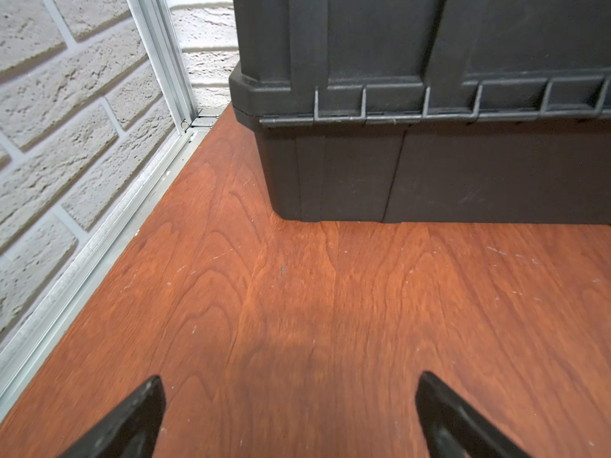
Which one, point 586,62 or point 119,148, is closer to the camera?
point 586,62

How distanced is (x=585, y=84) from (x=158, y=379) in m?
0.23

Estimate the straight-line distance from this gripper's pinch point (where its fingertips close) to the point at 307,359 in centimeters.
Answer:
7.7

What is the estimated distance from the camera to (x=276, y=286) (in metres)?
0.20

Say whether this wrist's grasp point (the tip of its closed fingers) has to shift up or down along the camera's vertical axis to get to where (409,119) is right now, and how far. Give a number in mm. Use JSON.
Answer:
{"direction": "up", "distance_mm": 109}

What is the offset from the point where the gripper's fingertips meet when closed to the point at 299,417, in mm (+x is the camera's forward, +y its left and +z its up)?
(51, -1, -48)

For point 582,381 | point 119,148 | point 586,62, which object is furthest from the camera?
point 119,148

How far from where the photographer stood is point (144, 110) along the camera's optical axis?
0.35 m

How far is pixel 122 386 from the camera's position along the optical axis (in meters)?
0.16

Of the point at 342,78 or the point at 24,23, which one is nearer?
the point at 342,78

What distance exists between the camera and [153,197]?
1.118ft

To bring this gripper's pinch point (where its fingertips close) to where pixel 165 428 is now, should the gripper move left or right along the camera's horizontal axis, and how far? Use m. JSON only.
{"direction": "left", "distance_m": 0.076}

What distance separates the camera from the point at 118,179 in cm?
31.6

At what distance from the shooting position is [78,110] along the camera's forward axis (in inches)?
10.34

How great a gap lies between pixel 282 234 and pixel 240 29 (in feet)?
0.47

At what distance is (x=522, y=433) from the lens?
0.462 ft

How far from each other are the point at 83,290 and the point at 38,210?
0.08m

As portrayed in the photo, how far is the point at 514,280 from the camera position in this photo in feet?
0.65

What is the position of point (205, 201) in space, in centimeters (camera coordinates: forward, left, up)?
(27.5, 10.9, 2.7)

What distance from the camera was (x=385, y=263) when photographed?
0.21 metres

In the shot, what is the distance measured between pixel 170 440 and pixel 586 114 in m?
0.28

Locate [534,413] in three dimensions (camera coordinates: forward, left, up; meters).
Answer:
(0.147, -0.127, -0.096)

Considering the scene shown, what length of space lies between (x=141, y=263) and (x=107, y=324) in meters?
0.05

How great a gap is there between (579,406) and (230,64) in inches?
20.94

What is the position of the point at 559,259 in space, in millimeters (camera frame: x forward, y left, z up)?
(210, -198, -23)

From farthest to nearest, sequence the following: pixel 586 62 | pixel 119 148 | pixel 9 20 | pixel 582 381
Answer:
pixel 119 148
pixel 9 20
pixel 582 381
pixel 586 62
